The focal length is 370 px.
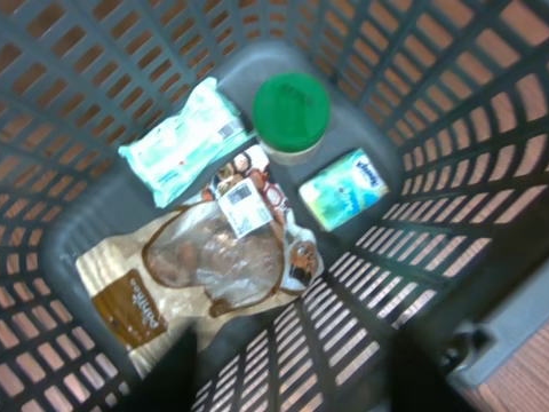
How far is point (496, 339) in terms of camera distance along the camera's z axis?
0.129 m

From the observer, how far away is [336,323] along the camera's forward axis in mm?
239

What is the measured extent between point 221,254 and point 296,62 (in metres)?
0.218

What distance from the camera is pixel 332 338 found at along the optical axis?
22.6 cm

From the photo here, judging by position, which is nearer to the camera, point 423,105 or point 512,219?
point 512,219

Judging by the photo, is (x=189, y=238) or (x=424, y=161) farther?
(x=189, y=238)

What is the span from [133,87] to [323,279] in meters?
0.243

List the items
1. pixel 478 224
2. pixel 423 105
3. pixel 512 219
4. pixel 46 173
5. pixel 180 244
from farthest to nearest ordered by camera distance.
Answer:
pixel 180 244, pixel 46 173, pixel 423 105, pixel 478 224, pixel 512 219

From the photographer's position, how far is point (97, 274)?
37.2 cm

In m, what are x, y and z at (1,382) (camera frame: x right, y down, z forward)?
(-0.198, 0.128, 0.265)

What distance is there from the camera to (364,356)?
0.177 metres

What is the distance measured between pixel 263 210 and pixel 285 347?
0.136 m

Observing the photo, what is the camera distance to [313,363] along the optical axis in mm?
215

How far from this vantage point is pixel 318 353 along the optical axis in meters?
0.221

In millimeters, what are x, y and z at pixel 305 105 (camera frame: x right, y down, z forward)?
(26, -84, 311)

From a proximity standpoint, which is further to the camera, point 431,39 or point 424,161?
point 424,161

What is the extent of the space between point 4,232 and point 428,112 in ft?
1.259

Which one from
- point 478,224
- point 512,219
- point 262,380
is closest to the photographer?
point 512,219

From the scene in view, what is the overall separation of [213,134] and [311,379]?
0.255 metres

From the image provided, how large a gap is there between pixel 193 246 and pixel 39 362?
0.524ft

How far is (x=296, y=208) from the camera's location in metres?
0.386

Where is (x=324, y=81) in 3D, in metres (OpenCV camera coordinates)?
(0.052, -0.131, 0.391)

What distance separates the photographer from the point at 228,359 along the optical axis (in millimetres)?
366
